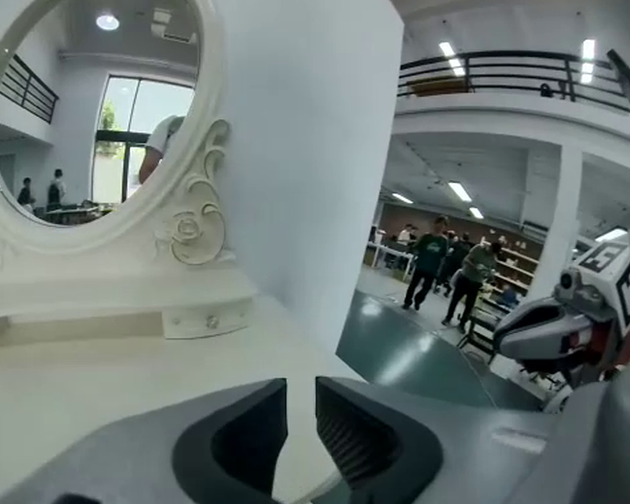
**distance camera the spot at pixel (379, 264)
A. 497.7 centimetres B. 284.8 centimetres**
A

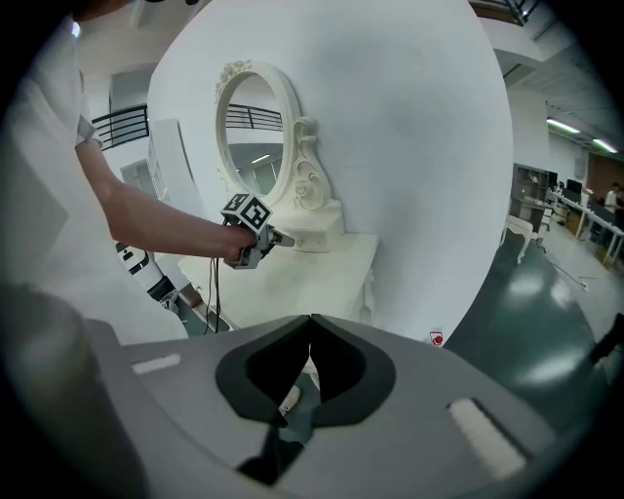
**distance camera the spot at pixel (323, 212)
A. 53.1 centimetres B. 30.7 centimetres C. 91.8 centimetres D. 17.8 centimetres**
A

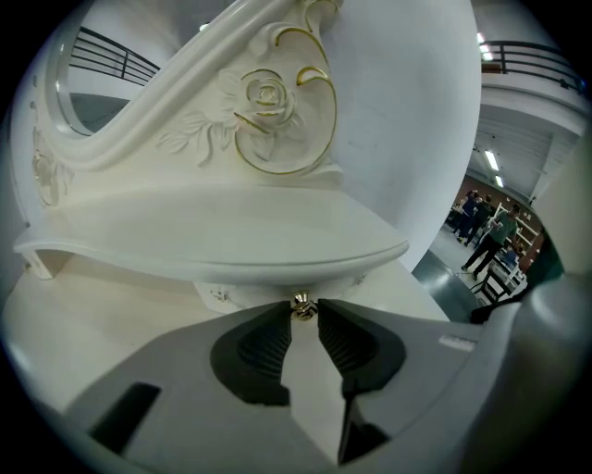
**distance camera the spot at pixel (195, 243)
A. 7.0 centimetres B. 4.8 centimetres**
A

